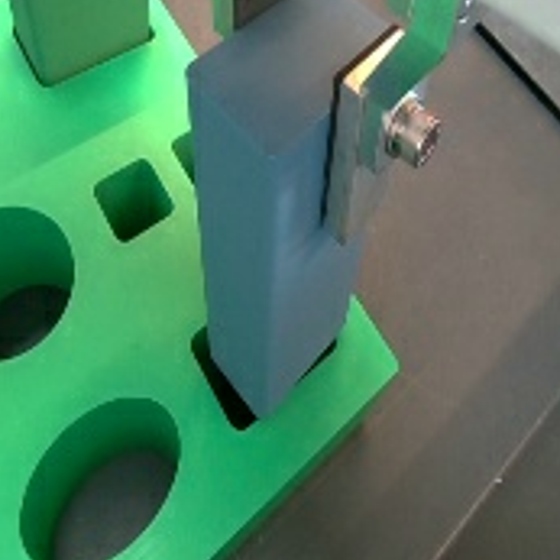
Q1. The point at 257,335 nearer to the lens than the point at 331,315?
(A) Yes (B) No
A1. (A)

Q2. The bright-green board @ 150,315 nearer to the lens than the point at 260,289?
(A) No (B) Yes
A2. (A)

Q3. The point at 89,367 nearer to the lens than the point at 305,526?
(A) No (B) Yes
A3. (B)

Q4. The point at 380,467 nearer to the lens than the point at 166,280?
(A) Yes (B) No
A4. (B)

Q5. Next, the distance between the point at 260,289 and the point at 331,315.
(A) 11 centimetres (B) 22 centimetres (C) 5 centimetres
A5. (C)

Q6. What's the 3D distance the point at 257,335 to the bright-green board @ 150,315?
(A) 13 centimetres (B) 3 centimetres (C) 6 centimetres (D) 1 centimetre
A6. (C)

